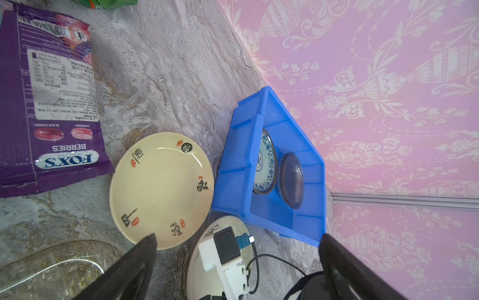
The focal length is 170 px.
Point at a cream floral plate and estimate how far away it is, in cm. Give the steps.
Position in the image: (162, 185)
Opposite edges: (112, 177), (211, 203)
Apparent size = √((211 − 112)² + (203 − 177)²) = 102 px
Physical size ≈ 14.9 cm
Distance = focal length × physical size / apparent size = 170 × 14.9 / 102 = 24.8 cm
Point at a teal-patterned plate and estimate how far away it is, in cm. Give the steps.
Position in the image: (267, 166)
Opposite edges: (263, 194), (271, 140)
Apparent size = √((271 − 263)² + (194 − 140)²) = 55 px
Physical size ≈ 13.5 cm
Distance = focal length × physical size / apparent size = 170 × 13.5 / 55 = 41.7 cm
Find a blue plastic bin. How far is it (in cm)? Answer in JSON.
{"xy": [260, 111], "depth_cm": 30.7}
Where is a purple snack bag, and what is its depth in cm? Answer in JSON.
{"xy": [52, 146], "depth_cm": 15.5}
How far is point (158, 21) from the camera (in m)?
0.283
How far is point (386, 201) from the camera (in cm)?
79.5
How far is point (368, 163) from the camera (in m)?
0.687
